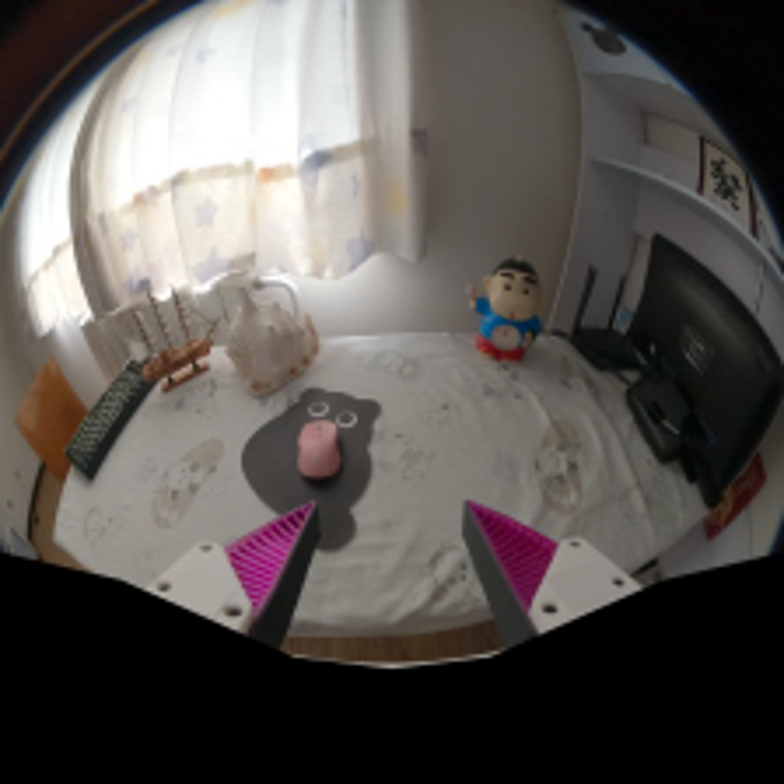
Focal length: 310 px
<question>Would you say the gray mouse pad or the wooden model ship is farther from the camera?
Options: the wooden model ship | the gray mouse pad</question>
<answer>the wooden model ship</answer>
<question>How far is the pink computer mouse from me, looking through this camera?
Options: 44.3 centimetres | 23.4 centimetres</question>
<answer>44.3 centimetres</answer>
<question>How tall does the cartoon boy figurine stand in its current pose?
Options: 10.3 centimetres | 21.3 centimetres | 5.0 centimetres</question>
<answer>21.3 centimetres</answer>
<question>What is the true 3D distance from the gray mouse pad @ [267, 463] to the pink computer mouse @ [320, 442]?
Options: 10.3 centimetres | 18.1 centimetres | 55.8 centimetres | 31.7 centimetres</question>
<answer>10.3 centimetres</answer>
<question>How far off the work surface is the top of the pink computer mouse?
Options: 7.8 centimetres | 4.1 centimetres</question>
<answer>4.1 centimetres</answer>
